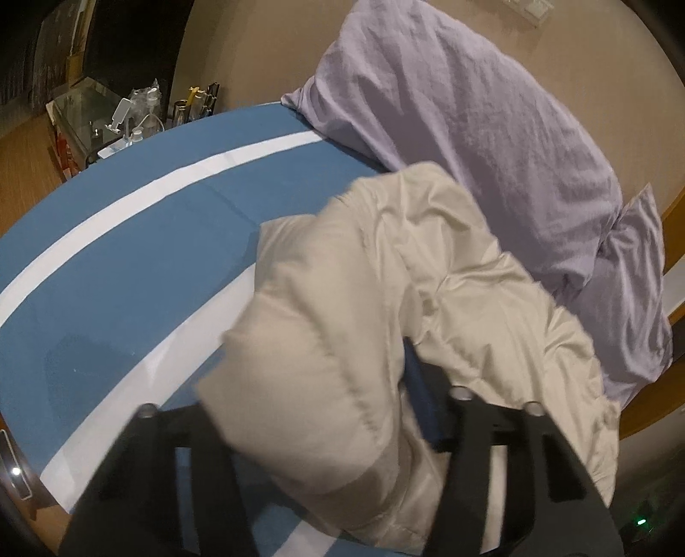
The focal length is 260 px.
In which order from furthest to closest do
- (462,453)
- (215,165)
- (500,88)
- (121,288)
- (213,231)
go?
(500,88) > (215,165) > (213,231) > (121,288) > (462,453)

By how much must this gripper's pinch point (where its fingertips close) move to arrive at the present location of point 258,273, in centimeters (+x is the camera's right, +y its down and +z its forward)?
(-5.5, -3.9, 4.0)

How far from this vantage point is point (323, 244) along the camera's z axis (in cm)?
10.6

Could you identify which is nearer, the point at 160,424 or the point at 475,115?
the point at 160,424

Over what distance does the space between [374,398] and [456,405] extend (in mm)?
28

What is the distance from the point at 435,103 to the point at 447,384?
1.185ft

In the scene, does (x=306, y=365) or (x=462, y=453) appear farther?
(x=306, y=365)

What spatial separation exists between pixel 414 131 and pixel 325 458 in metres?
0.378

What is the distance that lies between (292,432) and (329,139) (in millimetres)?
387

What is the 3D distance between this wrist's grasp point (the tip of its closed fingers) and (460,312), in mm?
78

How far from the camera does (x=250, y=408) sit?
0.070 m

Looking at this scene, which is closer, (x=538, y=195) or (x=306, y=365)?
(x=306, y=365)

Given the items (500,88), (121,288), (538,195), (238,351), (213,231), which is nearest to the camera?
(238,351)

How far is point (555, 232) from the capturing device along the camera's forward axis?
0.319 metres

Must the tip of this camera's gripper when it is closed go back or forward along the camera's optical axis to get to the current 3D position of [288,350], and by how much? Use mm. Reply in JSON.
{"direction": "back", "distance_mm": 49}

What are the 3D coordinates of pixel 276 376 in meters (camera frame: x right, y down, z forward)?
(-0.020, 0.030, 0.075)

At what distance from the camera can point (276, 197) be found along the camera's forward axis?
0.234 meters

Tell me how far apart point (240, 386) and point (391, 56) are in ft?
1.415

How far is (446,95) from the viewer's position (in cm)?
28.0

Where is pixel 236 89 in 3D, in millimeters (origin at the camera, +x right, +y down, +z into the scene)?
(-303, -547, 570)

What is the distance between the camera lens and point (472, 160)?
1.032 feet

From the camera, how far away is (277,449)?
0.066 metres

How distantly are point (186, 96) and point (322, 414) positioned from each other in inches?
38.19

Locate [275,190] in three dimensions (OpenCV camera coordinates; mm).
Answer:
(-63, -87, 240)

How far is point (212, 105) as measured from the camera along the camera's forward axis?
1.903 feet

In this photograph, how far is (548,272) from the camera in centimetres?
36.3

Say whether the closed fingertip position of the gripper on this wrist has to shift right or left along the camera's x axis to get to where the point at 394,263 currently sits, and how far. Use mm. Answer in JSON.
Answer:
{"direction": "right", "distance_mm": 28}
